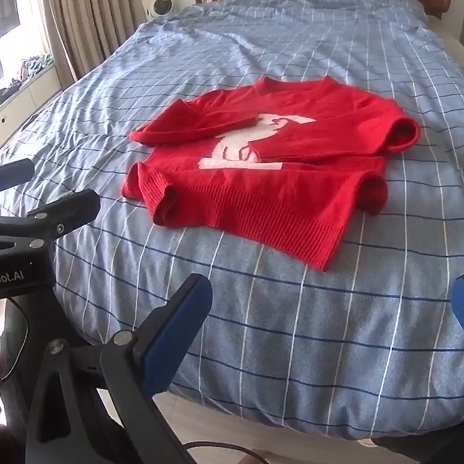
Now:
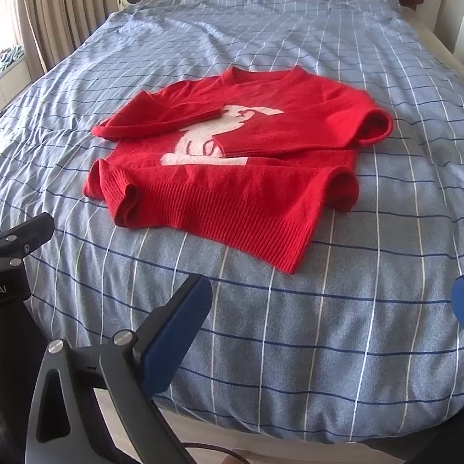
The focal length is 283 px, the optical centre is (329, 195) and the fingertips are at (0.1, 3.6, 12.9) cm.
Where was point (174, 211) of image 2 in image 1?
[212, 211]
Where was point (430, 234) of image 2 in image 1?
[455, 236]
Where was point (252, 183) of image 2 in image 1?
[287, 186]
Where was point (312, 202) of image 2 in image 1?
[344, 204]
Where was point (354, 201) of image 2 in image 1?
[383, 204]
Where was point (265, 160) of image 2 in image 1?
[299, 165]
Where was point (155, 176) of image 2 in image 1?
[194, 179]
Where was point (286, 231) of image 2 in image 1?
[319, 231]
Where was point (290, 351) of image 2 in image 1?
[319, 344]
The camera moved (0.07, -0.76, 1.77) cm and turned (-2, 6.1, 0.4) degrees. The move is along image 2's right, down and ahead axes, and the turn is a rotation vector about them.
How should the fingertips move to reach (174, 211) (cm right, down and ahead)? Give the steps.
In image 1: (212, 211)
Lens distortion: too large to triangulate
Depth ≈ 25.8 cm
Right of the camera ≈ -15.9 cm
Down from the camera ≈ 1.7 cm
Offset = (right, down, depth) - fingertips = (-15.9, 1.7, 25.8) - (0.1, 3.6, 12.9) = (-16.0, -1.9, 12.9) cm
Is that point where the fingertips would close? no
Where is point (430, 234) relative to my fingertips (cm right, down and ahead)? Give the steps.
In image 1: (455, 236)
Lens distortion: too large to triangulate
Depth ≈ 29.7 cm
Right of the camera ≈ 11.1 cm
Down from the camera ≈ 4.3 cm
Offset = (right, down, depth) - fingertips = (11.1, 4.3, 29.7) - (0.1, 3.6, 12.9) = (11.0, 0.7, 16.8) cm
Is that point where the fingertips would close? no
